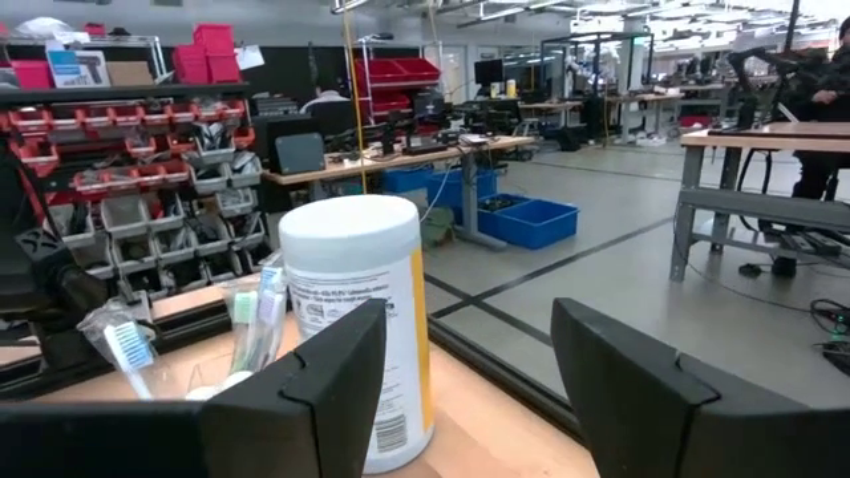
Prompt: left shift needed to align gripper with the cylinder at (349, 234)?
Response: Yes

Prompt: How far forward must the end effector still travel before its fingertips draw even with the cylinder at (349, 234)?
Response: Around 17.1 centimeters forward.

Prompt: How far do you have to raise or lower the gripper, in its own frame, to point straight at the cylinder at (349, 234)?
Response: The gripper should go 4.0 centimeters down.

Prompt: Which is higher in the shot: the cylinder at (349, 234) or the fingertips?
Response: In the shot, the cylinder at (349, 234) appears higher than the fingertips.

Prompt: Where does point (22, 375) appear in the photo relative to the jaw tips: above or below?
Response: Point (22, 375) appears below the jaw tips in the photo.

